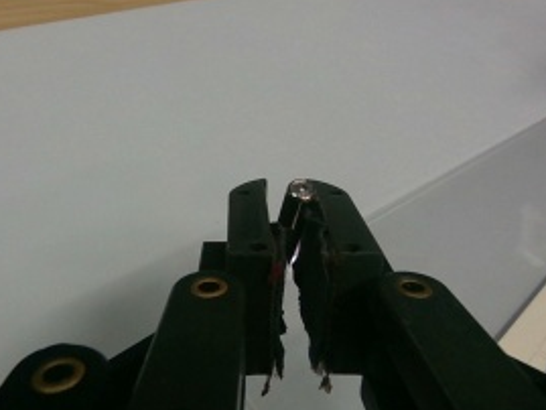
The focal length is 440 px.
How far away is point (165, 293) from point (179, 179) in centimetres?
5.2

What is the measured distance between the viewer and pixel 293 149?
0.670ft

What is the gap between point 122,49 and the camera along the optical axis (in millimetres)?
227

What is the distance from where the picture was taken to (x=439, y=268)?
6.94 inches

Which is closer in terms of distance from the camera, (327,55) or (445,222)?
(445,222)

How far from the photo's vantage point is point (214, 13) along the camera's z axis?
27.2cm

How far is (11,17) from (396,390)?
0.963 feet

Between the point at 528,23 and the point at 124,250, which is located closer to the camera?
the point at 124,250

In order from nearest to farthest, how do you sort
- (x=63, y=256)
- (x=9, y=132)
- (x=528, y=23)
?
(x=63, y=256) → (x=9, y=132) → (x=528, y=23)

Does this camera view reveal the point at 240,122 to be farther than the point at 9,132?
Yes

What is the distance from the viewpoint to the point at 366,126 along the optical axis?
22.7 cm

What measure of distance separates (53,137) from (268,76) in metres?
0.116

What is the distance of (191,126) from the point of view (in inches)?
7.85

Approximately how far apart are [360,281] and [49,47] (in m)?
0.212

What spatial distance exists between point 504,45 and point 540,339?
0.793 feet

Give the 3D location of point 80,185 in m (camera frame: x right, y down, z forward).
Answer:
(-0.074, -0.007, 0.164)

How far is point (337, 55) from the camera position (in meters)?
0.268

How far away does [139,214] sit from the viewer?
16.2 cm

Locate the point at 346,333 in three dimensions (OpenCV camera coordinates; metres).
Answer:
(0.013, 0.022, 0.078)

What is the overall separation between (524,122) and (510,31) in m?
0.125

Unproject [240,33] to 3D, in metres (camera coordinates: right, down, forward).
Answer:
(-0.020, -0.103, 0.263)

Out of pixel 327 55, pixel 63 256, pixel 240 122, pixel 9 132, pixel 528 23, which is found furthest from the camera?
pixel 528 23

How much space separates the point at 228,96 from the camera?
0.220m
